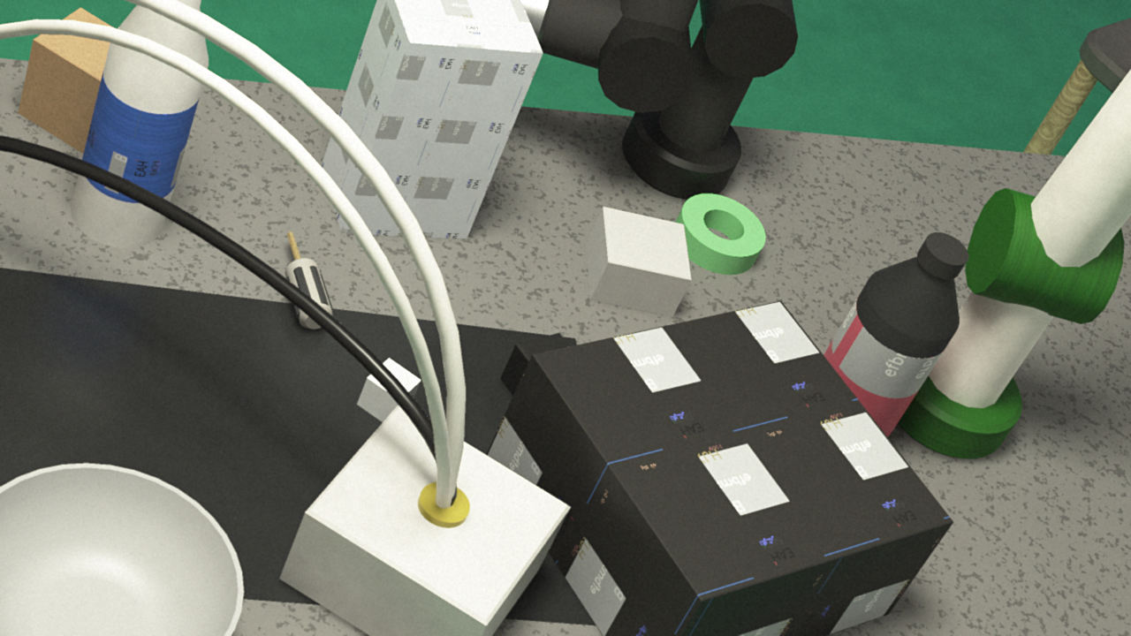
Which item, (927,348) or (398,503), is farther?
(927,348)

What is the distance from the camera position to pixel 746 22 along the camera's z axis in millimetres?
1503

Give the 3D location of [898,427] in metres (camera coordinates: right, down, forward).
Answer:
(0.232, 0.076, 1.508)

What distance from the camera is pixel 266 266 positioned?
1.24 m

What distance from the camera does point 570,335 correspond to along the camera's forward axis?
1.46 metres

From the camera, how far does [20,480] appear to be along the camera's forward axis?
1.17 m

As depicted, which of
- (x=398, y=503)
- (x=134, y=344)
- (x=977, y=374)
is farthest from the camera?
(x=977, y=374)

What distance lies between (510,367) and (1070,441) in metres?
0.44

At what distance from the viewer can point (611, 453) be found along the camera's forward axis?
1.26m

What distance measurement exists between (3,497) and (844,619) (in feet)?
1.69

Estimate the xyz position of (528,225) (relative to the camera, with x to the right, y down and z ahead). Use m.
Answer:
(-0.026, -0.065, 1.530)

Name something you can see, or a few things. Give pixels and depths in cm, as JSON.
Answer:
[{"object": "box", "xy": [718, 481], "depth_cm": 127.0}]

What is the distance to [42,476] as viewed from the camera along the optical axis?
3.854 feet

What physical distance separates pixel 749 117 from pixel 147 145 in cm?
164.0

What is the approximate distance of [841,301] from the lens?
1.59m

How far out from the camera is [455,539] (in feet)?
3.98

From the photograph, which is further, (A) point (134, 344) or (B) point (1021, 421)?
(B) point (1021, 421)

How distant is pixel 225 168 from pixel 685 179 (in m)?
0.34
